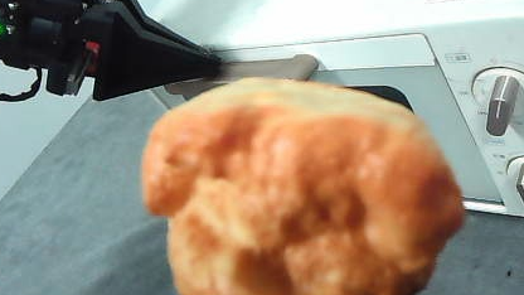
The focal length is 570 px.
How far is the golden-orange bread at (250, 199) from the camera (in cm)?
8.2
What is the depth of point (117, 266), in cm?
63.8
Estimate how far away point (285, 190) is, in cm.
7.5
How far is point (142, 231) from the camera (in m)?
0.658
